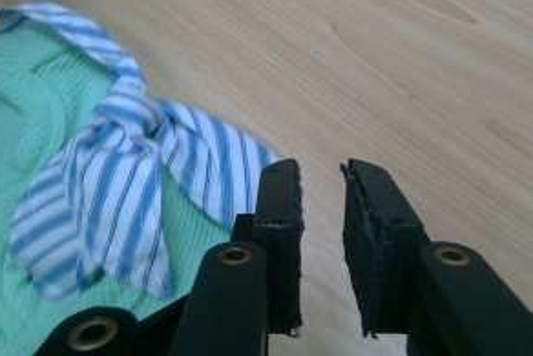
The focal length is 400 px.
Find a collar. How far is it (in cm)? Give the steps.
Position in the image: (128, 176)
Opposite edges: (18, 264), (145, 90)
Span in the image = √((145 − 18)² + (264 − 90)²) = 215 px
Physical span ≈ 7.9 cm
Distance from the camera = focal length × physical span ÷ span in the image = 400 × 7.9 ÷ 215 = 14.7 cm
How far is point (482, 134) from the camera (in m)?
0.175
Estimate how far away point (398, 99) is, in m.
0.184
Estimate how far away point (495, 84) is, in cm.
18.7
